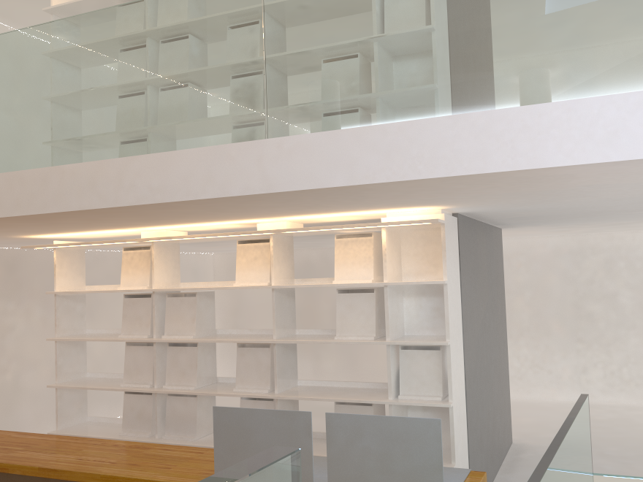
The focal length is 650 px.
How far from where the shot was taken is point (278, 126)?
2740 mm

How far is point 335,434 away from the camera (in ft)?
8.30

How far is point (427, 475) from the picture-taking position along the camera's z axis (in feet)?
7.81

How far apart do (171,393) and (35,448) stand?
0.89 meters

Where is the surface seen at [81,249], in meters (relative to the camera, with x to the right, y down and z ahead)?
(-1.82, 0.06, 4.93)

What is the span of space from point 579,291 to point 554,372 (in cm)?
94

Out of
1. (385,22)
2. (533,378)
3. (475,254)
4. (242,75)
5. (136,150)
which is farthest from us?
(533,378)

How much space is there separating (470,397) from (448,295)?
0.81m

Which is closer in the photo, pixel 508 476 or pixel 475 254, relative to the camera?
pixel 475 254

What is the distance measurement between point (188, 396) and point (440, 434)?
234cm

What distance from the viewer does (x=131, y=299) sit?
4.48 m

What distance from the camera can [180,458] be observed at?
10.5 ft

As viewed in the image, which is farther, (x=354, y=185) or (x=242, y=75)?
(x=242, y=75)

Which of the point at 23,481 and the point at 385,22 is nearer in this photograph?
the point at 385,22

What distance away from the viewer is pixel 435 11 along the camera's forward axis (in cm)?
249

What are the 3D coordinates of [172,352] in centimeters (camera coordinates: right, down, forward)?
(-99, 74, 433)

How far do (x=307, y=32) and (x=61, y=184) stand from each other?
137cm

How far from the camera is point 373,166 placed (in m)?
2.45

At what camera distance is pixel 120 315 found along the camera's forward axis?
7216 millimetres

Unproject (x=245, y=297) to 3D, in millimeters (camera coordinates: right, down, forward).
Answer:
(-1033, 766, 8773)

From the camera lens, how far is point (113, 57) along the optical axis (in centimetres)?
310

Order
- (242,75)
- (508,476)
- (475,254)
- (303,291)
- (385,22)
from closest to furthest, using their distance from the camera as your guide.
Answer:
1. (385,22)
2. (242,75)
3. (475,254)
4. (508,476)
5. (303,291)

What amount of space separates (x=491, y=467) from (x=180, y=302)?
241cm
